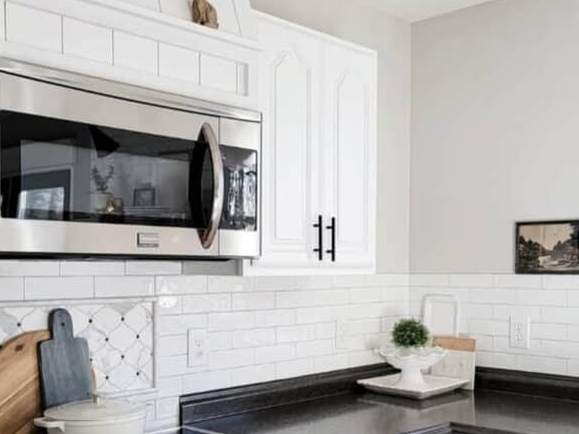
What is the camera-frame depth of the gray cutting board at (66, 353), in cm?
225.2
